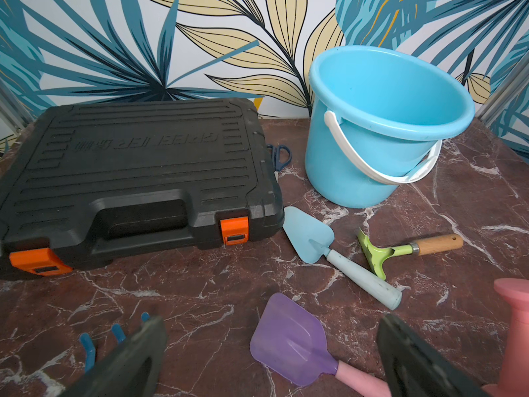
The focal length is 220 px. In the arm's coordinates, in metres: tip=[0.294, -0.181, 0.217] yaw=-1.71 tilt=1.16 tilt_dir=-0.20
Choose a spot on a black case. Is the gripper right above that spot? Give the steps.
Black case: at (125, 179)
Going straight down, the gripper lands at: (247, 368)
Error right in the picture ≈ -0.181 m
Error up in the picture ≈ 0.188 m
Picture right, in the arm's axes = (cos(yaw), sin(yaw)) = (cos(-1.71), sin(-1.71)) = (-0.139, -0.990)
Picture up, in the arm's axes = (-sin(yaw), cos(yaw)) = (0.990, -0.139)
Move = error right × picture right + error up × picture up = -0.181 × (-0.139, -0.990) + 0.188 × (0.990, -0.139) = (0.211, 0.153) m
New position = tip + move = (0.294, -0.181) + (0.211, 0.153) = (0.505, -0.028) m
Length of the move = √(0.211² + 0.153²) = 0.261 m
Lined up (within 0.02 m)? 0.261 ≥ 0.02, so no
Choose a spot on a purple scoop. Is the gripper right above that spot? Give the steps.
Purple scoop: at (288, 343)
Going straight down, the gripper lands at: (247, 368)
Error right in the picture ≈ 0.047 m
Error up in the picture ≈ 0.021 m
Picture right, in the arm's axes = (cos(yaw), sin(yaw)) = (cos(-1.71), sin(-1.71)) = (-0.139, -0.990)
Picture up, in the arm's axes = (-sin(yaw), cos(yaw)) = (0.990, -0.139)
Move = error right × picture right + error up × picture up = 0.047 × (-0.139, -0.990) + 0.021 × (0.990, -0.139) = (0.014, -0.049) m
New position = tip + move = (0.294, -0.181) + (0.014, -0.049) = (0.308, -0.230) m
Length of the move = √(0.014² + (-0.049)²) = 0.051 m
Lined up (within 0.02 m)? 0.051 ≥ 0.02, so no
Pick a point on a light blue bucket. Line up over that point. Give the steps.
Light blue bucket: at (389, 105)
Going straight down, the gripper lands at: (247, 368)
Error right in the picture ≈ 0.227 m
Error up in the picture ≈ 0.351 m
Picture right, in the arm's axes = (cos(yaw), sin(yaw)) = (cos(-1.71), sin(-1.71)) = (-0.139, -0.990)
Picture up, in the arm's axes = (-sin(yaw), cos(yaw)) = (0.990, -0.139)
Move = error right × picture right + error up × picture up = 0.227 × (-0.139, -0.990) + 0.351 × (0.990, -0.139) = (0.316, -0.274) m
New position = tip + move = (0.294, -0.181) + (0.316, -0.274) = (0.610, -0.455) m
Length of the move = √(0.316² + (-0.274)²) = 0.418 m
Lined up already (within 0.02 m)? 0.418 ≥ 0.02, so no
